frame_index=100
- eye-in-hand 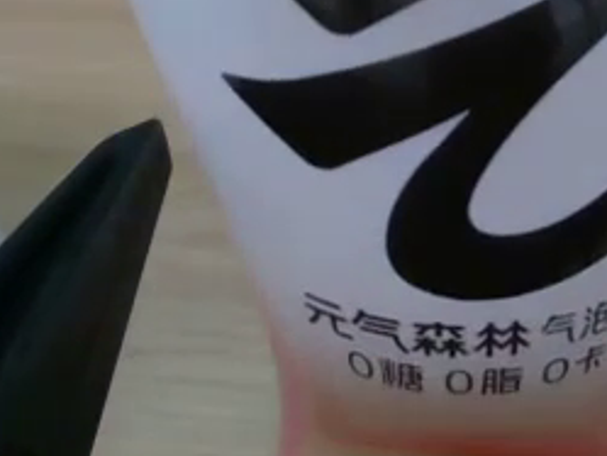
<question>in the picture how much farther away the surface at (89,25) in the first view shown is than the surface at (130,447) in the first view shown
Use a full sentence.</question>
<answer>The surface at (89,25) in the first view shown is 16.8 centimetres farther back.</answer>
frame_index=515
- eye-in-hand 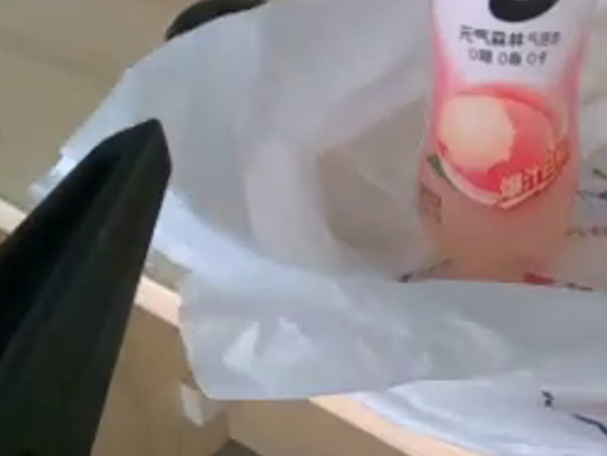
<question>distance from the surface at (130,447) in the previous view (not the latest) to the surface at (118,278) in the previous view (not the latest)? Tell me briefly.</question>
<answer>Roughly 9.9 centimetres.</answer>
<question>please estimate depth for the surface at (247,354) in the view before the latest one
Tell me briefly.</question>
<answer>I'd say 20.4 centimetres.</answer>
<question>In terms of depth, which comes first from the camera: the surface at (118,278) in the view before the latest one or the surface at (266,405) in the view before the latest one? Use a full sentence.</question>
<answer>The surface at (118,278) in the view before the latest one is in front.</answer>
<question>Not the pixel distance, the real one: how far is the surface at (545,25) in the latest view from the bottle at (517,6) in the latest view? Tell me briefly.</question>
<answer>Estimated: 1.2 centimetres.</answer>
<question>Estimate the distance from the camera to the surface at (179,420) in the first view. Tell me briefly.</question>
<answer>Its depth is about 19.3 centimetres.</answer>
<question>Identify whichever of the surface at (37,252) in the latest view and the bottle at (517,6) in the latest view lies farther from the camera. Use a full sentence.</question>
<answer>The bottle at (517,6) in the latest view, it's more distant.</answer>
